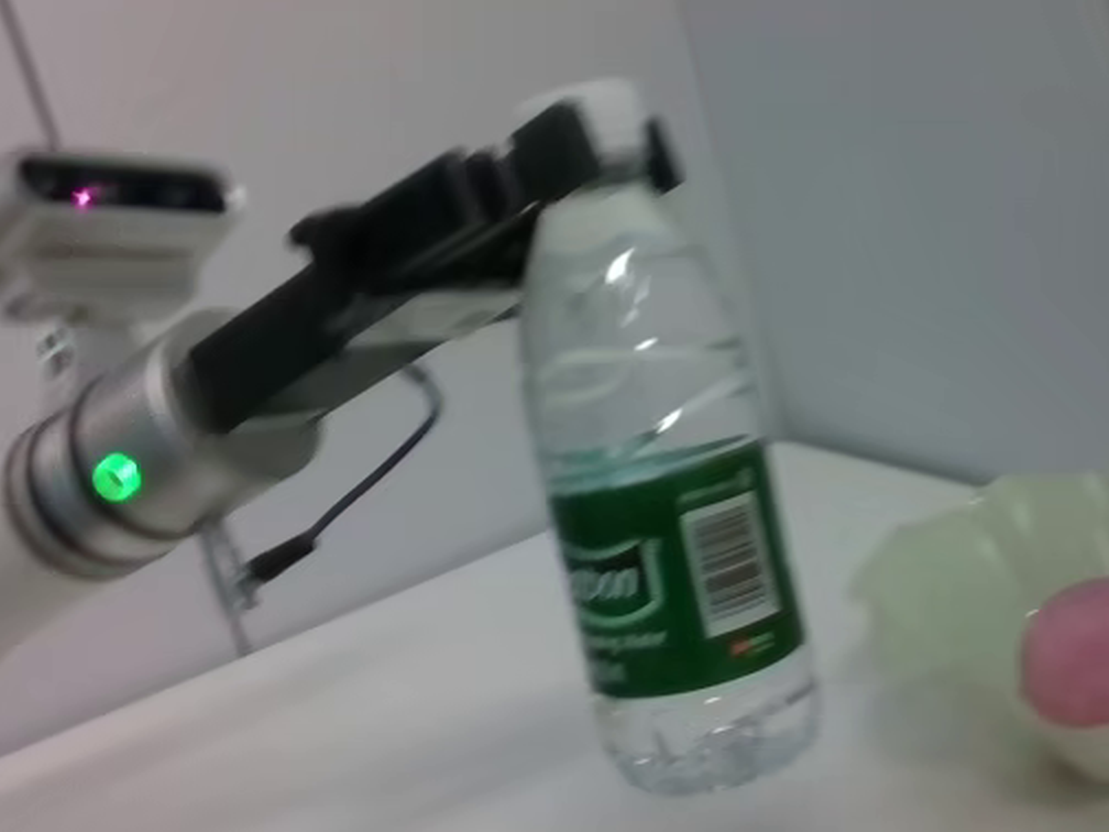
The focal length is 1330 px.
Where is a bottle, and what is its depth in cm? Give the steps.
Position in the image: (639, 386)
Edges: (571, 89), (728, 787)
Apparent size = √((728 − 571)² + (787 − 89)²) = 715 px
Real size ≈ 18.9 cm
Depth = focal length × real size / apparent size = 1330 × 18.9 / 715 = 35.2 cm
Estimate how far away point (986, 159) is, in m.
0.658
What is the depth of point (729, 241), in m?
0.928
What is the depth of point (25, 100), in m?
0.719
